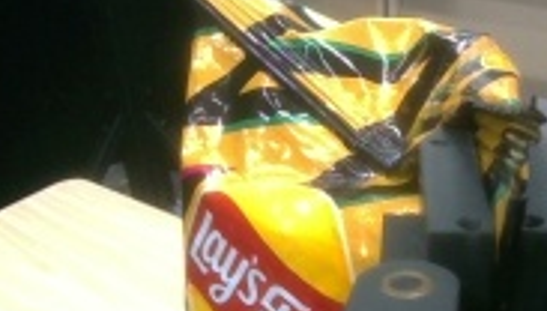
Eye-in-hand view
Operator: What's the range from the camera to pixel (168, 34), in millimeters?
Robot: Roughly 1495 millimeters.
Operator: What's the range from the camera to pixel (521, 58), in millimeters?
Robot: Roughly 1456 millimeters.
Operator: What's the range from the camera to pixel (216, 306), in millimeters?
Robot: Roughly 128 millimeters.
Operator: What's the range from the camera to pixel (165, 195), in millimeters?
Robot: Roughly 1739 millimeters.
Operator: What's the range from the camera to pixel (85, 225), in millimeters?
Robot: Roughly 657 millimeters.
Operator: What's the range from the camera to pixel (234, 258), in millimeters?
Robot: Roughly 123 millimeters.
